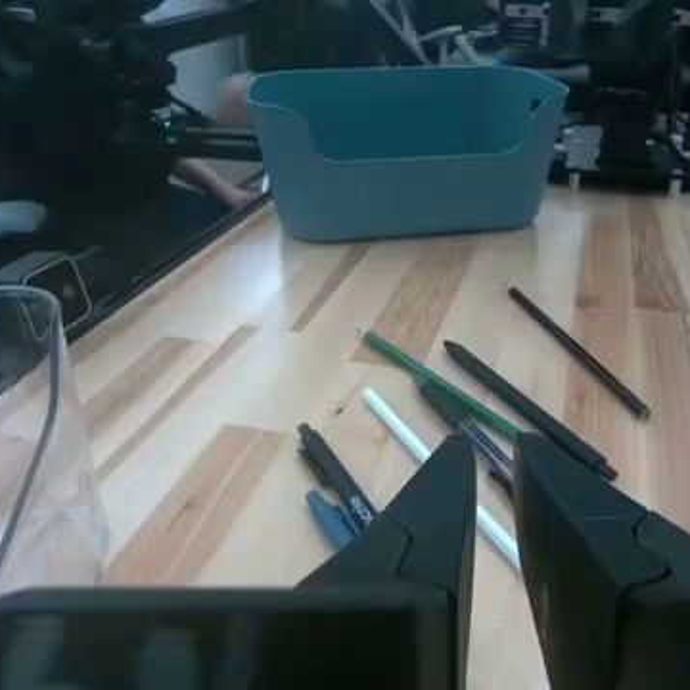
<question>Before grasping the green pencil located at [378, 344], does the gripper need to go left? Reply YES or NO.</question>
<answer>YES</answer>
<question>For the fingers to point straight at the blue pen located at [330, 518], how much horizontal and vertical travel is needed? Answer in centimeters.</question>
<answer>Left: 5.5 cm, down: 10.7 cm</answer>
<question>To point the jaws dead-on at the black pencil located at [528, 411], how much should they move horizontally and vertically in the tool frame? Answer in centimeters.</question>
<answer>Right: 4.0 cm, down: 9.5 cm</answer>
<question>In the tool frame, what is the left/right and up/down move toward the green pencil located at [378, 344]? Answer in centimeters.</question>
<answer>Left: 4.6 cm, down: 8.2 cm</answer>
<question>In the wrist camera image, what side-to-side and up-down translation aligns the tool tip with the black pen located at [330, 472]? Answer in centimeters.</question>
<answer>Left: 5.9 cm, down: 10.3 cm</answer>
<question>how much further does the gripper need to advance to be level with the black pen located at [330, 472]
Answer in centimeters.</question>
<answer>16.0 cm</answer>
